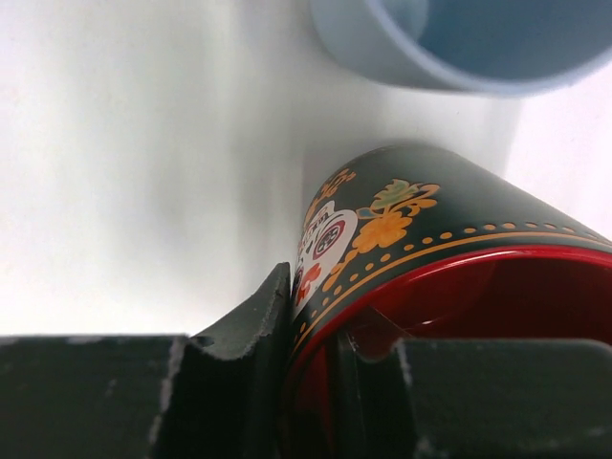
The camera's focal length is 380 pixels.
Operator: Estimate the depth separation of pixel <92, 241> relative to pixel <379, 194>.
Robot: 64 millimetres
Operator: i need the depth for pixel <316, 74>
Robot: 170 millimetres
Operator: Depth estimate for pixel <37, 140>, please.
Robot: 164 millimetres
